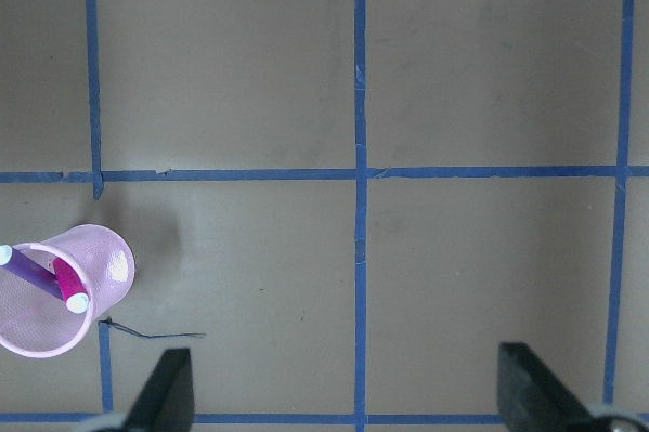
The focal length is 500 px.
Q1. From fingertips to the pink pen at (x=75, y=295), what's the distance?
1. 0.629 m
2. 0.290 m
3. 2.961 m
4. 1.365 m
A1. 2

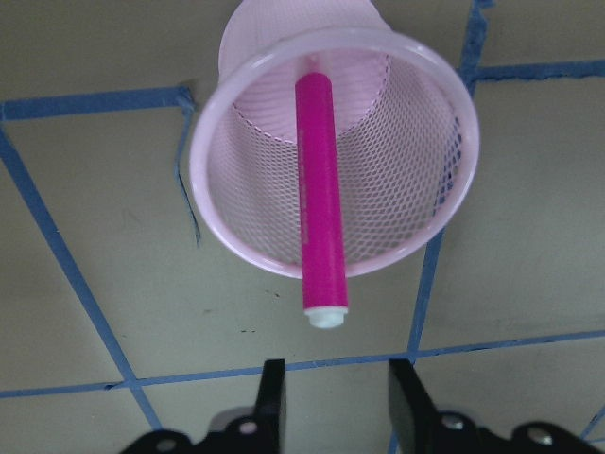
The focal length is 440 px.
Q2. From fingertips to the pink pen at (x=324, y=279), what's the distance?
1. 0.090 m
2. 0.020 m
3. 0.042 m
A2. 3

